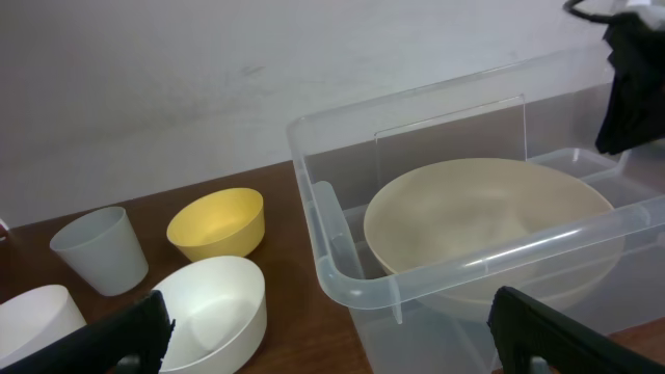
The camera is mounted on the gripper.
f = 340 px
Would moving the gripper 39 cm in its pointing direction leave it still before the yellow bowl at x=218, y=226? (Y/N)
N
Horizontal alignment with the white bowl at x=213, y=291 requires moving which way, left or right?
Left
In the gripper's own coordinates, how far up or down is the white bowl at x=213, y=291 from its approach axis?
Down by 0.17 m
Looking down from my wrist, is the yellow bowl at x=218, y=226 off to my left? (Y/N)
Y
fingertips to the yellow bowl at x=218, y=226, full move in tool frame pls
Left by 0.15 m, down by 0.17 m, forward by 0.31 m
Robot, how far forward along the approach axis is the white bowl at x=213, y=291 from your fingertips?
0.19 m
